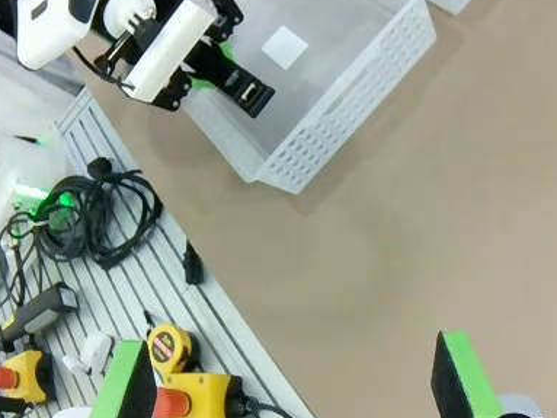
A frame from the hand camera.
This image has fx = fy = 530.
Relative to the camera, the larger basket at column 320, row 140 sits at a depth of 43.6 centimetres.
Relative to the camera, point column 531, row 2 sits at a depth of 40.4 centimetres.
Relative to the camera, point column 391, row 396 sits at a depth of 38.0 centimetres.
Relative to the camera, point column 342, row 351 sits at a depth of 41.3 centimetres.
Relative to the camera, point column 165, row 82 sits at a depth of 35.9 centimetres.
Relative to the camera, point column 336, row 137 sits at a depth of 45.3 centimetres.
